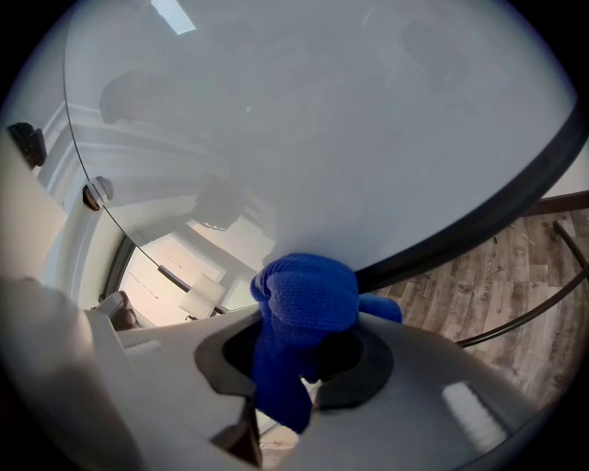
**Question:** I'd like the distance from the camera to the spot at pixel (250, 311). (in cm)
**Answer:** About 8.4 centimetres.

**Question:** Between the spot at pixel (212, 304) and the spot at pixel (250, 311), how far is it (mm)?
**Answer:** Estimated: 426 millimetres.

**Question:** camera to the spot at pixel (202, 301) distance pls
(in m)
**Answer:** The spot at pixel (202, 301) sits about 0.376 metres away.

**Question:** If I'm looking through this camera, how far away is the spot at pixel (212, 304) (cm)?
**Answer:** Roughly 38.7 centimetres.

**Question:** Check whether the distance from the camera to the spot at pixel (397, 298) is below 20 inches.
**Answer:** no

